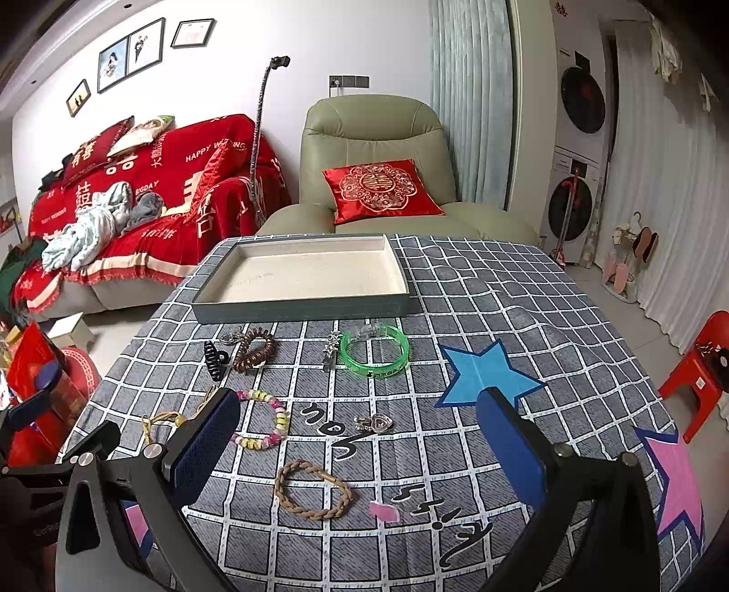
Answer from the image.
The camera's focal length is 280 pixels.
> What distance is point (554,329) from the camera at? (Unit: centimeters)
That's 31.6 cm.
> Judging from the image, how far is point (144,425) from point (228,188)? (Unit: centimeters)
Looks like 91.1 cm.
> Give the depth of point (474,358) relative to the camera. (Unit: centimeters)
Around 29.6 cm.
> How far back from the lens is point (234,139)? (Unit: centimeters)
Around 127.3 cm.
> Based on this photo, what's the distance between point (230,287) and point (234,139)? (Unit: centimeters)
Close to 136.2 cm.
